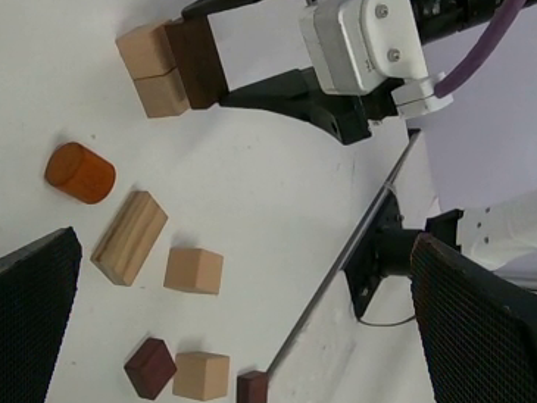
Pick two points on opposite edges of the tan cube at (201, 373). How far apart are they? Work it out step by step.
Physical span ~ 3.4 cm
Edge pixels: (201, 352), (201, 400)
Span in pixels = 400 - 352 = 48 px
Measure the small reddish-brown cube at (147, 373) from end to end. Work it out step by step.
Physical span ~ 3.3 cm
Edge pixels: (135, 388), (167, 349)
Span in pixels = sqrt((167 - 135)**2 + (388 - 349)**2) = 50 px
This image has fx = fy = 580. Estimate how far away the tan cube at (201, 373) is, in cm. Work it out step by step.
Distance from the camera = focal length * physical span / span in pixels = 580 * 3.4 / 48 = 41.1 cm
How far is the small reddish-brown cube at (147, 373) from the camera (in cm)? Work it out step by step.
Distance from the camera = focal length * physical span / span in pixels = 580 * 3.3 / 50 = 38.3 cm
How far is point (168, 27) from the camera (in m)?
0.378
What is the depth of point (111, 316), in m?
0.382
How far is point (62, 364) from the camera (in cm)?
34.7
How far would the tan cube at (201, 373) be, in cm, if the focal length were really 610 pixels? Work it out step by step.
Distance from the camera = focal length * physical span / span in pixels = 610 * 3.4 / 48 = 43.2 cm
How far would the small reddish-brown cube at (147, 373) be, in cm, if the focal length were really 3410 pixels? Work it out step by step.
Distance from the camera = focal length * physical span / span in pixels = 3410 * 3.3 / 50 = 225.1 cm
